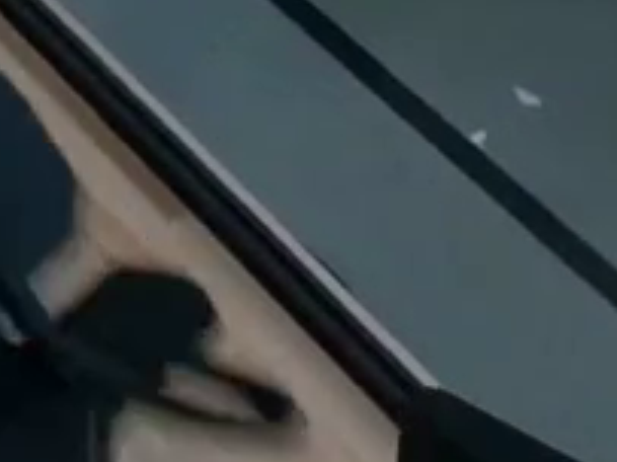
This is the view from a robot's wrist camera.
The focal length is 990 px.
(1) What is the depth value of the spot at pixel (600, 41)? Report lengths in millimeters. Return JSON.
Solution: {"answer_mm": 2246}
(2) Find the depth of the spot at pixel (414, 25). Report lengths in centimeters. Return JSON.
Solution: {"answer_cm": 212.2}
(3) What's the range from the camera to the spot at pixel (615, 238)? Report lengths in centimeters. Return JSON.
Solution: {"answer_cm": 191.3}
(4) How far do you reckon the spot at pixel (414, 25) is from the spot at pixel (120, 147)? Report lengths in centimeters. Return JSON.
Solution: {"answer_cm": 157.7}
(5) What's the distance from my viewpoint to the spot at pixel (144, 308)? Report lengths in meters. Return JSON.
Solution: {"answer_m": 0.324}
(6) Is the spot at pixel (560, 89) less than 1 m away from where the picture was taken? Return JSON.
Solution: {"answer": false}
